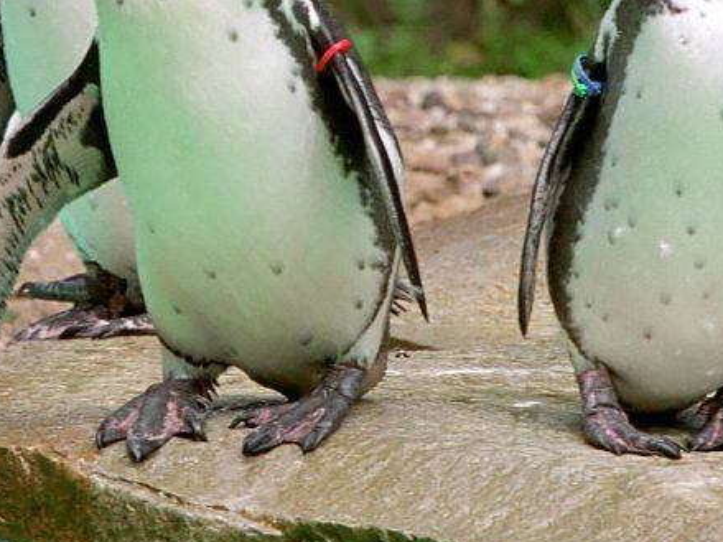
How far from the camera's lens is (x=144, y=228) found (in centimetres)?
625

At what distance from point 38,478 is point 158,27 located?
56cm

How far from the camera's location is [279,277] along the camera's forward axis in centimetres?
613

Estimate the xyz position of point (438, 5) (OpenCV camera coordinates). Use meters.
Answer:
(0.28, -0.97, 18.46)

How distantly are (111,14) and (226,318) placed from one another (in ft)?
1.48

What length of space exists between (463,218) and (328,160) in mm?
3703

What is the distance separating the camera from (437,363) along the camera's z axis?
7.06 m

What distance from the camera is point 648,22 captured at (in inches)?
230

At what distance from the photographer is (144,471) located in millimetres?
5944

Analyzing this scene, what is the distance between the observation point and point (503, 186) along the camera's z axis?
40.6 feet

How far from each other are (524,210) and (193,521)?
3.84 metres

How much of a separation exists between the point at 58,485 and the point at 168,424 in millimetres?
201

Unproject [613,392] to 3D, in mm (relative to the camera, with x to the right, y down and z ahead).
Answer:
(304, 147, 6111)

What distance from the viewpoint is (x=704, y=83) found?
5.76 metres

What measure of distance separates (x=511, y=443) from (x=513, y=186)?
6.51 m

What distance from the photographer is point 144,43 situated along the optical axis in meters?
5.96

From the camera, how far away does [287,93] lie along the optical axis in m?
5.97

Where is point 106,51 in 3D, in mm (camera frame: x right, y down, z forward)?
(-309, -265, 6103)
